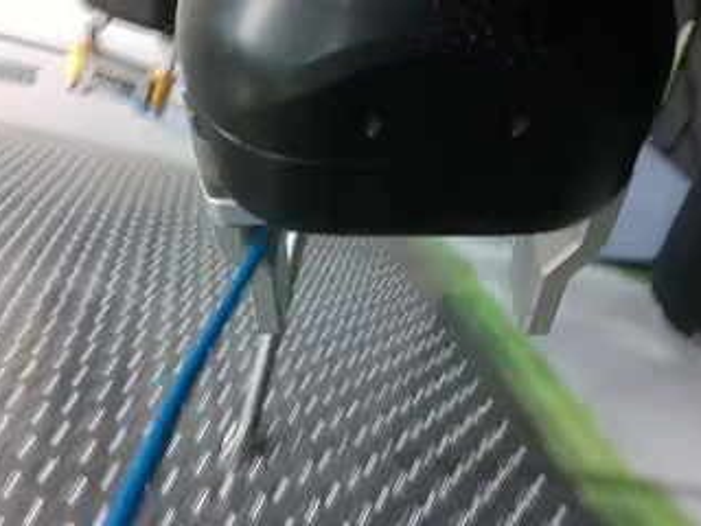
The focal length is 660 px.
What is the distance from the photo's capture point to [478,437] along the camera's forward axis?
0.317 m

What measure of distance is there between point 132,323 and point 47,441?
0.343 ft

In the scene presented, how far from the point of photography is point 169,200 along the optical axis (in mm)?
555

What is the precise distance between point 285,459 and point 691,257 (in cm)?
60.0

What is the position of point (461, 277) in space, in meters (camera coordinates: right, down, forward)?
(0.094, 0.012, 0.566)

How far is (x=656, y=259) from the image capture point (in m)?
0.772

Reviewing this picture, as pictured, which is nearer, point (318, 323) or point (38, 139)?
point (318, 323)

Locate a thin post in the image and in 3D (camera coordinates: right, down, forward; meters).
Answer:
(253,406), at (-0.038, 0.057, 0.260)

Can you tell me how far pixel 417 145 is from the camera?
0.281 feet

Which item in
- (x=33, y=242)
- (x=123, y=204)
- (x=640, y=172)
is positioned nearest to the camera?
(x=33, y=242)

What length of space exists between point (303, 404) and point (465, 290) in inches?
10.32

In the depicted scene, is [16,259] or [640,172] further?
[640,172]

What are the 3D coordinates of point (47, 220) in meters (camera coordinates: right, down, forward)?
(-0.198, -0.028, 0.438)

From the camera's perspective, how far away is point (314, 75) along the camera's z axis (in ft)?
0.261

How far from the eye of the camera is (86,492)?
0.712 feet

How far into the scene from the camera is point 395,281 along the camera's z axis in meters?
0.508

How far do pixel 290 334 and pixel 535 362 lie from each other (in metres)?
0.167

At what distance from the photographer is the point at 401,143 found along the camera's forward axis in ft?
0.280
